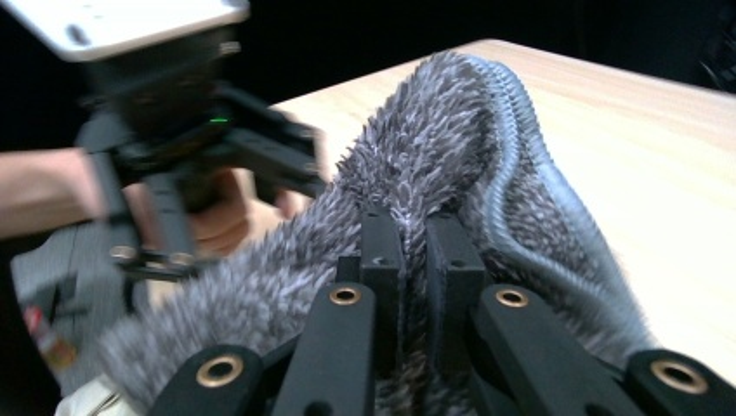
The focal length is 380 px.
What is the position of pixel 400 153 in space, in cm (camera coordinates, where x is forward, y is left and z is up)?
(8.7, -0.7, 1.3)

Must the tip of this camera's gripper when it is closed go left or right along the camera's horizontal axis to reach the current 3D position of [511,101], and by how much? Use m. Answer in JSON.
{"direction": "right", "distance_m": 0.027}

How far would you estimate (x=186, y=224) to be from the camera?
155 mm

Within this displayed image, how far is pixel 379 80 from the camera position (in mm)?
572

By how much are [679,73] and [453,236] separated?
1.73 metres

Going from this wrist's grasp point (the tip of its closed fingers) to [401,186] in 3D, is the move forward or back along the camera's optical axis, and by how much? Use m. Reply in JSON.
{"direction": "back", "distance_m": 0.025}

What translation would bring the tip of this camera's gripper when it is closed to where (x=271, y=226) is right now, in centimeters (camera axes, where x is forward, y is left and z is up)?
(21.5, 9.2, -0.9)

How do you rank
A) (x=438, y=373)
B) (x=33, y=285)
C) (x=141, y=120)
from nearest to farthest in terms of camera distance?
(x=438, y=373) < (x=141, y=120) < (x=33, y=285)

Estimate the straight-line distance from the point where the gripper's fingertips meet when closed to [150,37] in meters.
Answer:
0.12

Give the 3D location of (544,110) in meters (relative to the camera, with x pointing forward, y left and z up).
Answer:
(0.434, -0.204, 0.113)

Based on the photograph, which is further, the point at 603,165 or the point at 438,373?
the point at 603,165

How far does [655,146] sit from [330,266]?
1.273ft

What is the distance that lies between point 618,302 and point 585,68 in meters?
0.53

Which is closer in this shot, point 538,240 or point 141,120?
point 538,240

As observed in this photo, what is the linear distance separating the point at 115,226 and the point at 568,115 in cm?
43.4

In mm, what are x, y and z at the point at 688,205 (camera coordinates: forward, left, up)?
(284, -243, 2)

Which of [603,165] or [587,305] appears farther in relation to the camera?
[603,165]

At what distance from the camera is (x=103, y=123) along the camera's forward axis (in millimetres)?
172

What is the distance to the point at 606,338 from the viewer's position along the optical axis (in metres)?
0.09

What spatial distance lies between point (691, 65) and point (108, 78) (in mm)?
1755

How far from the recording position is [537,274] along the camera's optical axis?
0.09 meters

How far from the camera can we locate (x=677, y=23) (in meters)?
1.27

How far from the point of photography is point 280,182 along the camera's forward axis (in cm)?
18.6

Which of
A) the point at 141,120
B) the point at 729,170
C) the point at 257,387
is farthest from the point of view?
the point at 729,170

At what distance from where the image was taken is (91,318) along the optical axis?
1.15m

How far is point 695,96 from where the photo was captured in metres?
0.42

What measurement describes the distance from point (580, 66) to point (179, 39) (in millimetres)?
540
